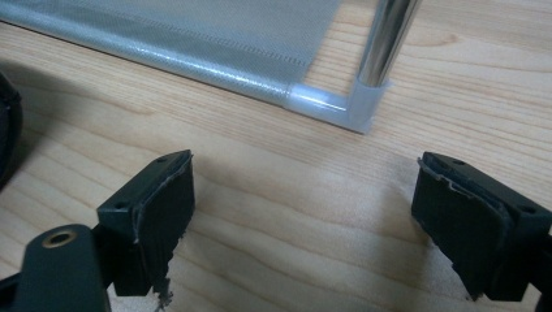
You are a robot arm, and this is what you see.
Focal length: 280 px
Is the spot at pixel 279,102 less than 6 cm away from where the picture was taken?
no
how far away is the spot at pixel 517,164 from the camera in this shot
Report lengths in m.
0.113 m
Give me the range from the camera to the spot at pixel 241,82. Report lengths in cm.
12.3 cm
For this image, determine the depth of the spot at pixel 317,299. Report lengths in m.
0.090 m
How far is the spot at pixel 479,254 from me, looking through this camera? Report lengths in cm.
6.6 cm
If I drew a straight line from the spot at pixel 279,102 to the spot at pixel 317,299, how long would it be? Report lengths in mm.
76 mm
